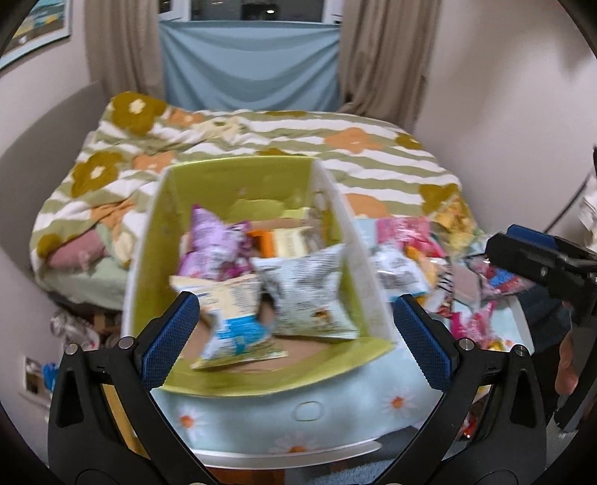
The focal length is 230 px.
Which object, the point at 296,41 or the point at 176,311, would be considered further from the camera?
the point at 296,41

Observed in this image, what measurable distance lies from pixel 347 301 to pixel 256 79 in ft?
4.913

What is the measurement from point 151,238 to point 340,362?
0.814 ft

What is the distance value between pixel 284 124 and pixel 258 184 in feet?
2.619

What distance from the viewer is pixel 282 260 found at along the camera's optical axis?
10.82 inches

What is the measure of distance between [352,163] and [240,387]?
35.12 inches

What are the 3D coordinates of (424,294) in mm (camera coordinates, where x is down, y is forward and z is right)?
(88, 267, 170)

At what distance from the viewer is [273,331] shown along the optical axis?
0.866ft

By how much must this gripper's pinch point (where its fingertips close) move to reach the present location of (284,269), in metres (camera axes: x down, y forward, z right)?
(0.011, 0.121, -0.014)

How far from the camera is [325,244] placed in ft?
1.147

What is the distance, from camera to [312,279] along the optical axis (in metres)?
0.246

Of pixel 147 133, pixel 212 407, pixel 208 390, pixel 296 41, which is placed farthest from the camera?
pixel 296 41

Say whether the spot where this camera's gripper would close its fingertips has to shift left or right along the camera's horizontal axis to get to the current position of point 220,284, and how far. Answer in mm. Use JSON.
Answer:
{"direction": "left", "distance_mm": 88}

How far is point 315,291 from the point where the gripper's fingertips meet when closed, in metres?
0.119

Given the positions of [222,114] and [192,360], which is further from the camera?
[222,114]

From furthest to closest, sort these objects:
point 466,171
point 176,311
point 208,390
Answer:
point 466,171 > point 208,390 > point 176,311

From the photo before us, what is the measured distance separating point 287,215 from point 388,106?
1.355 metres

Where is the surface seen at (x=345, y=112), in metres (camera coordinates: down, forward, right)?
(-0.741, 1.307, 0.305)

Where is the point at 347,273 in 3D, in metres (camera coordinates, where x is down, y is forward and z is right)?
(0.056, 0.281, 0.063)

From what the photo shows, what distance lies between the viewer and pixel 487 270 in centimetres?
33.6

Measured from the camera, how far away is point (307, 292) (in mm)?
238

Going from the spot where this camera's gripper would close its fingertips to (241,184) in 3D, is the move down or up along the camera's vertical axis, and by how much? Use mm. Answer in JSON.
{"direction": "up", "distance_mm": 108}

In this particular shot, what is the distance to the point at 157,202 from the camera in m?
0.265

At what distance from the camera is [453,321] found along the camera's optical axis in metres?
0.294

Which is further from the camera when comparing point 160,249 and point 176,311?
point 160,249

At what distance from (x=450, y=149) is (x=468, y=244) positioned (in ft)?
3.290

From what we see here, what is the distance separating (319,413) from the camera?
22.0cm
